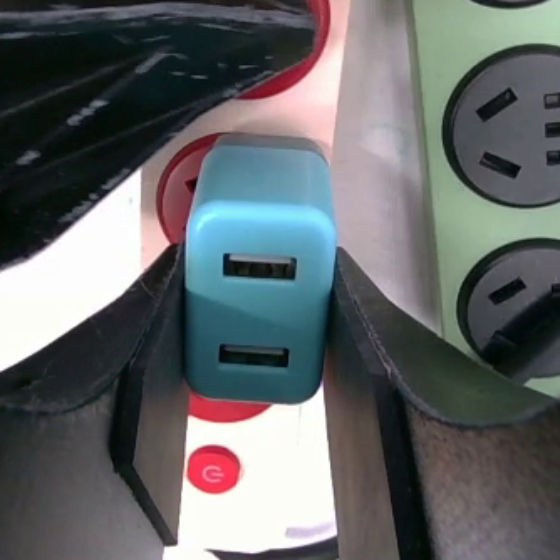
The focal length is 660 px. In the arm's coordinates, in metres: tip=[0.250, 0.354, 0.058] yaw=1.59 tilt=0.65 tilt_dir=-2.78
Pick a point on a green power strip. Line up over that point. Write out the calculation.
Green power strip: at (523, 0)
Spot straight below the gripper: (257, 262)
Offset right in the picture ~ 0.054 m
Offset up in the picture ~ 0.057 m
Picture right, in the arm's axes = (cos(yaw), sin(yaw)) = (cos(1.59), sin(1.59)) = (-0.019, 1.000)
Picture up, in the arm's axes = (-sin(yaw), cos(yaw)) = (-1.000, -0.019)
Move = offset right * picture right + offset up * picture up = 0.054 * (-0.019, 1.000) + 0.057 * (-1.000, -0.019) = (-0.058, 0.053) m
Target = tip + move = (0.250, 0.354) + (-0.058, 0.053) = (0.192, 0.407) m
Distance to move = sqrt((-0.058)**2 + 0.053**2) = 0.079 m
Already lined up (within 0.02 m)? 0.079 >= 0.02, so no
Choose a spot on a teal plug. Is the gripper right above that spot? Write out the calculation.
Teal plug: at (259, 252)
Spot straight below the gripper: (257, 262)
Offset right in the picture ~ 0.008 m
Offset up in the picture ~ 0.013 m
Picture right, in the arm's axes = (cos(yaw), sin(yaw)) = (cos(1.59), sin(1.59)) = (-0.019, 1.000)
Picture up, in the arm's axes = (-sin(yaw), cos(yaw)) = (-1.000, -0.019)
Move = offset right * picture right + offset up * picture up = 0.008 * (-0.019, 1.000) + 0.013 * (-1.000, -0.019) = (-0.013, 0.008) m
Target = tip + move = (0.250, 0.354) + (-0.013, 0.008) = (0.237, 0.362) m
Distance to move = sqrt((-0.013)**2 + 0.008**2) = 0.015 m
Lined up (within 0.02 m)? 0.015 < 0.02, so yes
